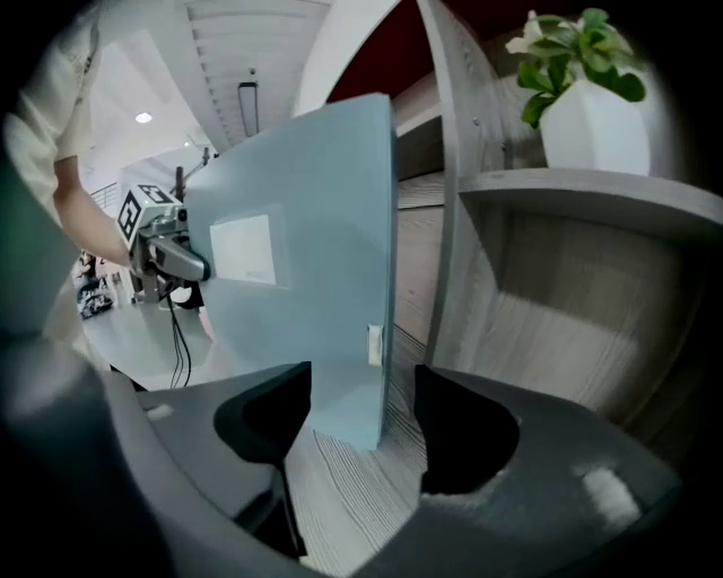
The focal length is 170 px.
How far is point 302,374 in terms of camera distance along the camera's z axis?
0.262ft

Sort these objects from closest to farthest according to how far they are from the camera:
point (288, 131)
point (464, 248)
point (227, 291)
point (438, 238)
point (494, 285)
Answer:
point (288, 131)
point (464, 248)
point (227, 291)
point (494, 285)
point (438, 238)

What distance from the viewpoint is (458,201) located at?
10.4 cm

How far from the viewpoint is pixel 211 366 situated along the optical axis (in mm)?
267

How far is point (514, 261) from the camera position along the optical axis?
0.561 ft

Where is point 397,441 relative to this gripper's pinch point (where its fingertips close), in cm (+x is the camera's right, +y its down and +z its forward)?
(5.0, 14.4, 5.9)

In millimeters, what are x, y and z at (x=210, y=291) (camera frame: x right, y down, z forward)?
(-174, 9, 159)

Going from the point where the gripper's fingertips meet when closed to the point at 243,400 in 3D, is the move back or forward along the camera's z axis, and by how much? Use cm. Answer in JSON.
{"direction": "back", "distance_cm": 6.3}

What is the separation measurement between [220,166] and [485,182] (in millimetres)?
204

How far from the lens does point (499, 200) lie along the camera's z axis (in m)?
0.10

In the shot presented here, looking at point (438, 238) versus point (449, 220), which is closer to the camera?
point (449, 220)

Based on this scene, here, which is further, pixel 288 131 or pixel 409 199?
pixel 409 199

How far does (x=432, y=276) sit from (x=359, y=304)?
228 mm

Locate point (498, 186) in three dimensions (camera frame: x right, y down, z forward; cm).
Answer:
(8.0, -5.7, 7.7)

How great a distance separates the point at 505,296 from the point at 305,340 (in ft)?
0.80

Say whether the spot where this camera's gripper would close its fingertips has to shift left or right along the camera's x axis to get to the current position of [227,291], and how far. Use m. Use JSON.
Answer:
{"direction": "left", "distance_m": 0.128}

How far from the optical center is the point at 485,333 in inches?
8.32

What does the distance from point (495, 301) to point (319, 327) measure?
22.5cm

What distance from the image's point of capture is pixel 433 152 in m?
0.16

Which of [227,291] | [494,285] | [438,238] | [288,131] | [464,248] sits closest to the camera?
[288,131]

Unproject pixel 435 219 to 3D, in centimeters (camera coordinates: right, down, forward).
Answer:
(12.4, -10.9, 26.7)

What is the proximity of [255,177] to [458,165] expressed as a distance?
0.15m

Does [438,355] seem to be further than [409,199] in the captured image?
No

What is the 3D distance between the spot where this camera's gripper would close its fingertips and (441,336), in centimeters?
8.6

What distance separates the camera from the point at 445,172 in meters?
0.10

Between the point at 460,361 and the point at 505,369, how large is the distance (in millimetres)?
87

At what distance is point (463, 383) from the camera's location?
60mm
